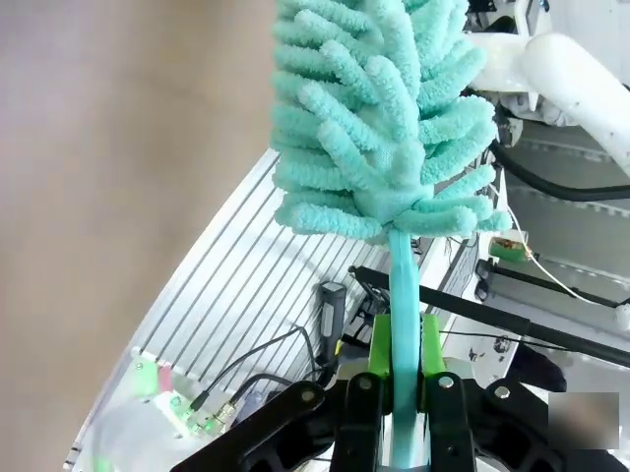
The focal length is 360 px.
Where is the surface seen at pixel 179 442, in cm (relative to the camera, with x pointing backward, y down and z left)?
(-37.3, 24.9, 16.9)

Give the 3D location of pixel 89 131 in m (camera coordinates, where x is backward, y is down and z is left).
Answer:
(-0.212, -0.079, 0.163)

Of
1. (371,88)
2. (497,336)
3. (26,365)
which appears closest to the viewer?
(371,88)

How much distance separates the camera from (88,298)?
0.24 m

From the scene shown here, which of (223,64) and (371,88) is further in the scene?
(223,64)

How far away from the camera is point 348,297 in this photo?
2.426ft

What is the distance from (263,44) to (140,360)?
408 millimetres

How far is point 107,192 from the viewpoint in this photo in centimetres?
23.4

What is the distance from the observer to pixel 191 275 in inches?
18.20

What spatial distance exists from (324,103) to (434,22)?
0.165ft

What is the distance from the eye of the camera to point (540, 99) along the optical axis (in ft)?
5.26

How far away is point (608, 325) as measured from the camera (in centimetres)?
186.2

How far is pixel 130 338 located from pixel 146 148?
6.27 inches

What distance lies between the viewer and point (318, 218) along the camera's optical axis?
0.11 meters

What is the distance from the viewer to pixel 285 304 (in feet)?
2.01

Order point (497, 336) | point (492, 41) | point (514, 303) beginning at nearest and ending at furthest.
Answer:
1. point (492, 41)
2. point (497, 336)
3. point (514, 303)

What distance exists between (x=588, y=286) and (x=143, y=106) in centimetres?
286.1

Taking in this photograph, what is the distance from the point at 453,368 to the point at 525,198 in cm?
314.8

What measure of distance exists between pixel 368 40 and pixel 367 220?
0.06m

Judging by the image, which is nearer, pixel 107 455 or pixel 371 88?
pixel 371 88

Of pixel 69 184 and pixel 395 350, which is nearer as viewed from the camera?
pixel 395 350

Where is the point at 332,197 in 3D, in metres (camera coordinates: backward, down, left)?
(-0.122, -0.015, -0.006)

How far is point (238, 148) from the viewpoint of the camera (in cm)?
31.2
